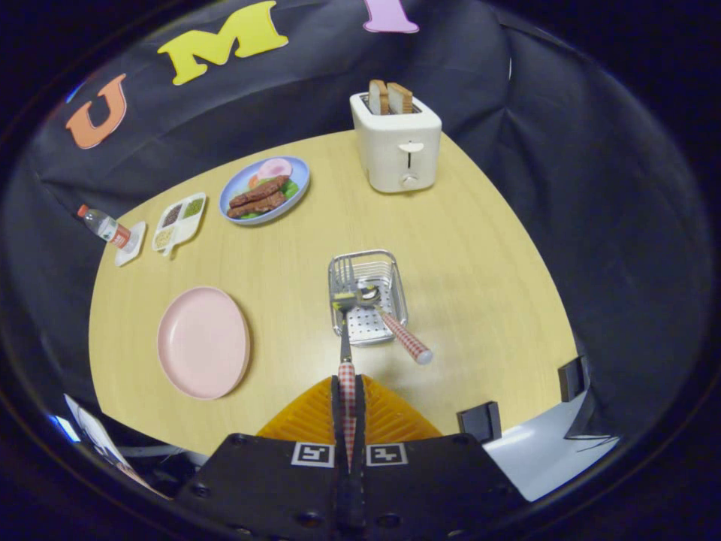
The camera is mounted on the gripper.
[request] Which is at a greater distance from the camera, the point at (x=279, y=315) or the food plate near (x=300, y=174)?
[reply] the food plate near (x=300, y=174)
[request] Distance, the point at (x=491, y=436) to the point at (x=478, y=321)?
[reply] 19.8 cm
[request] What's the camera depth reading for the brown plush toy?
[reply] not in this picture
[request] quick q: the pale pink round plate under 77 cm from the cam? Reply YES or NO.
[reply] YES
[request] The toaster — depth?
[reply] 31.0 cm
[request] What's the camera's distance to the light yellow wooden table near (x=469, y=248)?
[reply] 37.0 cm
